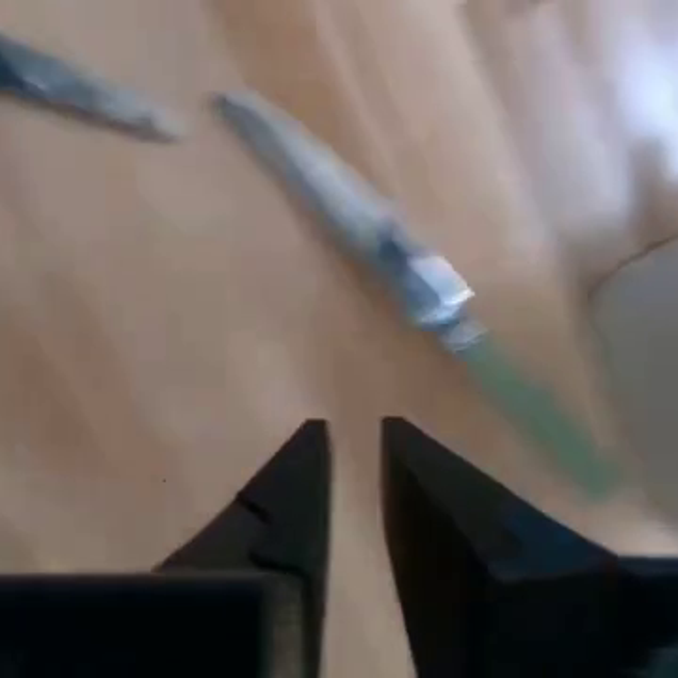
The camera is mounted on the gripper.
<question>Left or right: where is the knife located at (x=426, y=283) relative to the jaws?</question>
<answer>For the knife located at (x=426, y=283), it's right.</answer>
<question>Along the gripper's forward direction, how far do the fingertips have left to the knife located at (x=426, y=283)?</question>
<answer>It's 131 mm.</answer>
